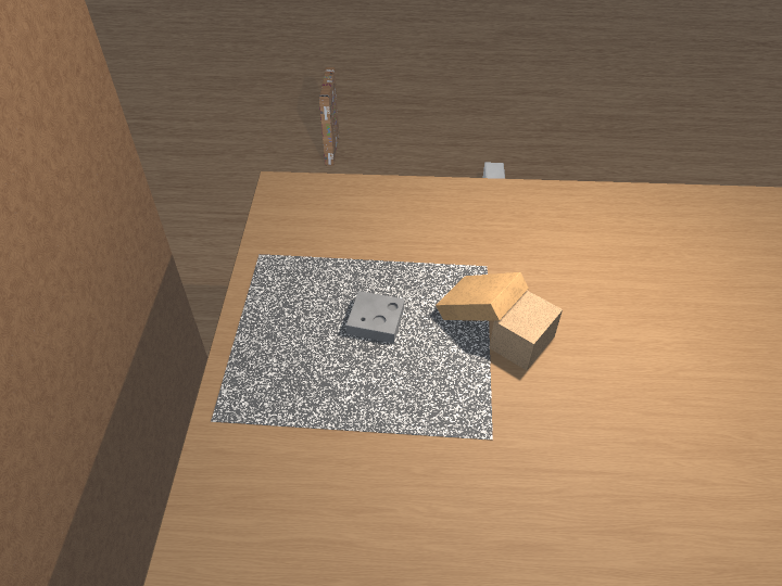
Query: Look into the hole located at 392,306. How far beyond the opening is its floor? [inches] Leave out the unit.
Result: 0.2
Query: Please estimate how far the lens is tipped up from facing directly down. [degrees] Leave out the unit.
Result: 42
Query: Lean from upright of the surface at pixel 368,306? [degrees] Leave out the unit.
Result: 90
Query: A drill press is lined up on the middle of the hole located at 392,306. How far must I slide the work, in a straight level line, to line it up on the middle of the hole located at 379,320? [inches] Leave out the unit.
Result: 1.4
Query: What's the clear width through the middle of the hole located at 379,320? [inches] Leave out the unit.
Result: 0.8
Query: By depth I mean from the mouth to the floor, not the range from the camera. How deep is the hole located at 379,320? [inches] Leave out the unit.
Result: 0.2
